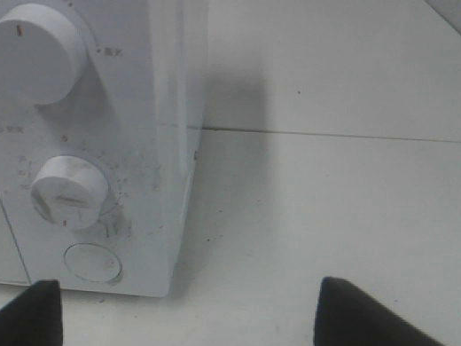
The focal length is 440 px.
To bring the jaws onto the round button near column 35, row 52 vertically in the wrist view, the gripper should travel 6.2 centimeters up.
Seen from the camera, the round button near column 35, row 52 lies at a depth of 17.3 centimeters.
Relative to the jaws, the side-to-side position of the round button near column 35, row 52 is 5.8 centimeters left.
